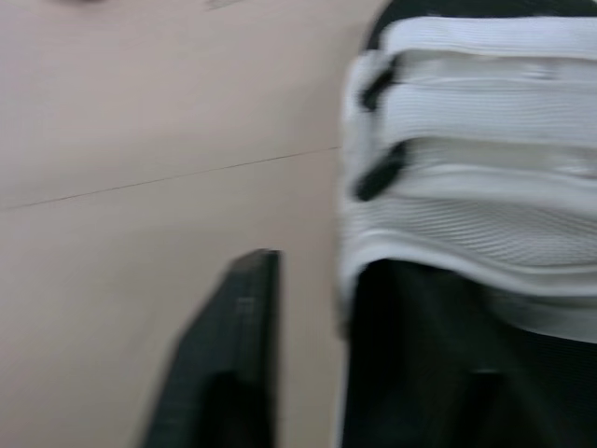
What's the distance to the surface at x=341, y=268 from the camera position in inches? Answer: 3.4
Work out how far the surface at x=434, y=138 is from the camera's viewpoint. I need it in inches. Answer: 3.3
Quick one: depth of the surface at x=525, y=62 in inches? Answer: 3.3
Range to the surface at x=561, y=288 in inches? Answer: 3.0
depth from camera for the surface at x=412, y=274
I need it in inches. Answer: 2.9
